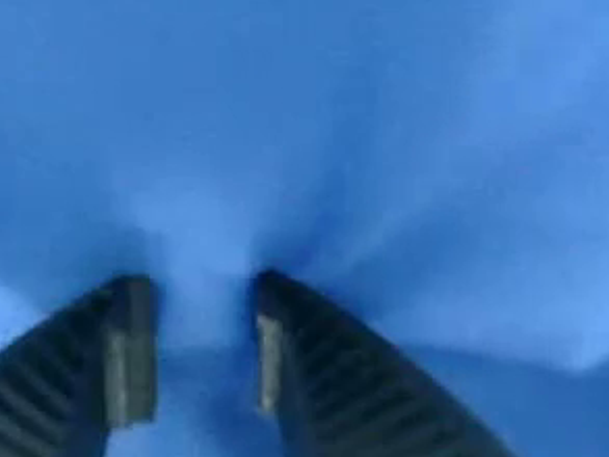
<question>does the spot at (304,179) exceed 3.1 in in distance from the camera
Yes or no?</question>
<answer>yes</answer>
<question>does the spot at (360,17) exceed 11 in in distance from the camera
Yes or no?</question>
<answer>no</answer>
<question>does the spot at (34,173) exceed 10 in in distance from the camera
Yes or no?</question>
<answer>no</answer>
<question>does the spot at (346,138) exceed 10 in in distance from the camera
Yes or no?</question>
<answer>no</answer>
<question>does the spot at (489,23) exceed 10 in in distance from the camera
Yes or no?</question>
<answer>no</answer>
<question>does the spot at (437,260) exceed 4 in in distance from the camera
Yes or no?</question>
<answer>yes</answer>
